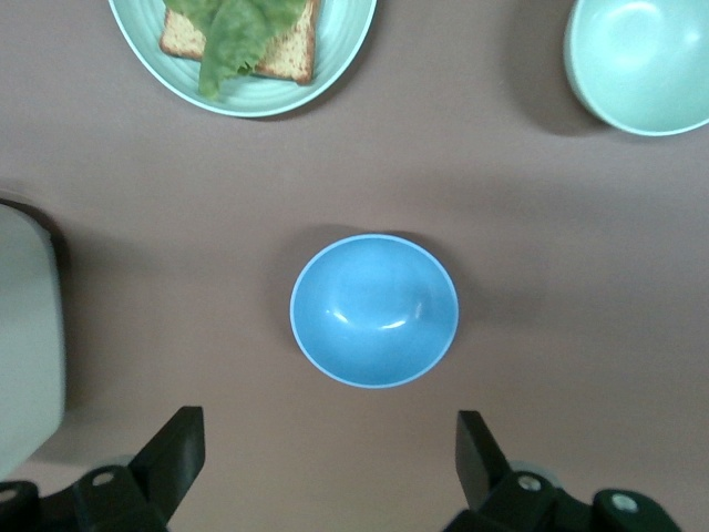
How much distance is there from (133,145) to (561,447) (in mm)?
503

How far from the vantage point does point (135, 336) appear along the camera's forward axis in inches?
16.67

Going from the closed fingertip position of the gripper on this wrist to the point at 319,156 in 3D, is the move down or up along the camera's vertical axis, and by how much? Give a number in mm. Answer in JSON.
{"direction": "up", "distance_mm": 159}

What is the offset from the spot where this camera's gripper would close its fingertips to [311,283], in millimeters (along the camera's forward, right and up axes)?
(201, -29, 52)

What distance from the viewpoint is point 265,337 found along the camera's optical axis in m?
0.42

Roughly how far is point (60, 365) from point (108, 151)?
0.21 m

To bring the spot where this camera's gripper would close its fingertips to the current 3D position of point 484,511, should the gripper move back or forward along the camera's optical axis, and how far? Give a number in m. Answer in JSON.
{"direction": "back", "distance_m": 0.071}

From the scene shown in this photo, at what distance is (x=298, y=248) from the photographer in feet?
1.28

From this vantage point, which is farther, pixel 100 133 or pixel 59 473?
pixel 59 473

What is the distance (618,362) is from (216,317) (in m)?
0.39

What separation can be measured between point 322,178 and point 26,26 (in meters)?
0.26

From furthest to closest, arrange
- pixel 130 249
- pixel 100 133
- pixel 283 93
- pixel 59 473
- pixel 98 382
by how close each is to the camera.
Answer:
pixel 59 473
pixel 98 382
pixel 130 249
pixel 100 133
pixel 283 93

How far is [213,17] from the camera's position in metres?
0.31

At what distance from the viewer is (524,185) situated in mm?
364

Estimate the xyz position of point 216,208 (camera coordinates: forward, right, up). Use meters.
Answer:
(0.381, -0.126, 0.055)

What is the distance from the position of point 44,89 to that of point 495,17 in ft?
1.22

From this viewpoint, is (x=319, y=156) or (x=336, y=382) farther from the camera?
(x=336, y=382)

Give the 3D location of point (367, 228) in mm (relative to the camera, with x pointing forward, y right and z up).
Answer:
(383, 8, 37)

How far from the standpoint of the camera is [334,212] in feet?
1.25

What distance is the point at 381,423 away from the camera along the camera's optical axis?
44.3cm

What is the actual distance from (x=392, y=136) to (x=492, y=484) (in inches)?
11.70

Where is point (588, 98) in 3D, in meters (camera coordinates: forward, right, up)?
(0.289, 0.157, 0.117)

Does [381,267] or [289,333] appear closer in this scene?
[381,267]

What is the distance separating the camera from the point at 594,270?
384mm

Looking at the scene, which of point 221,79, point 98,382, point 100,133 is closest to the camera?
point 221,79

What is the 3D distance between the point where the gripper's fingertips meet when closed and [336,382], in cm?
27.2

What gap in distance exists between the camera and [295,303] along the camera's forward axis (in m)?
0.36
